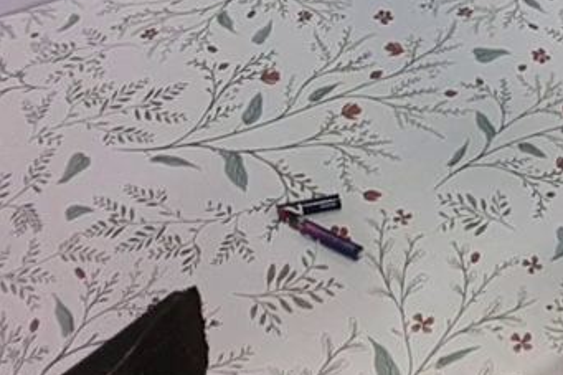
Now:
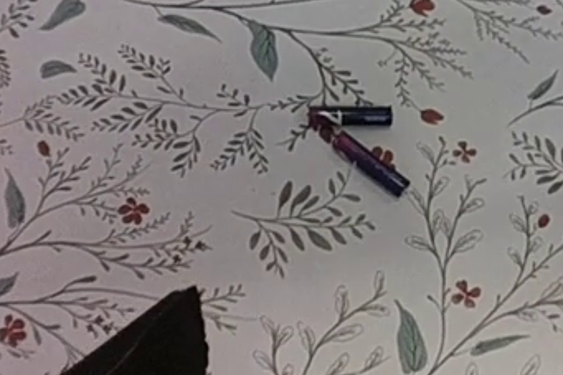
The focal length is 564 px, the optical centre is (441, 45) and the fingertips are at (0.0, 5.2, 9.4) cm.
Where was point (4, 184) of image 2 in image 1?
[53, 305]
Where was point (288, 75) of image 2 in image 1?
[256, 185]
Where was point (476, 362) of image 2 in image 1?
[440, 374]
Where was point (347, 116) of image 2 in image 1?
[306, 207]
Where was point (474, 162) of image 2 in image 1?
[411, 223]
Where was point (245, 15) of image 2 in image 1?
[216, 146]
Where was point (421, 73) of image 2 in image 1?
[359, 164]
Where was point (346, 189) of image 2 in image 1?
[315, 261]
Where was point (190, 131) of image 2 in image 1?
[191, 240]
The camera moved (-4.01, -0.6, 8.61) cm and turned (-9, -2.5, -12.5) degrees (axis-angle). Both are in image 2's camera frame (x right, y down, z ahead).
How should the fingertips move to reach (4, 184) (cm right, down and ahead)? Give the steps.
In image 1: (53, 305)
Lens distortion: too large to triangulate
Depth by eye ≈ 22.6 cm
Right of the camera ≈ -22.7 cm
Down from the camera ≈ 7.2 cm
From the fingertips = (right, down, depth) − fingertips = (-22.7, 7.2, 22.6) − (0.0, 5.2, 9.4) = (-22.7, 2.0, 13.2) cm
Would closing now pinch that exact spot? no
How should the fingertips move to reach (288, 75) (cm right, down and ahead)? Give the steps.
In image 1: (256, 185)
Lens distortion: too large to triangulate
Depth by eye ≈ 29.8 cm
Right of the camera ≈ -8.3 cm
Down from the camera ≈ 1.6 cm
From the fingertips = (right, down, depth) − fingertips = (-8.3, 1.6, 29.8) − (0.0, 5.2, 9.4) = (-8.3, -3.6, 20.4) cm
Would closing now pinch that exact spot? no
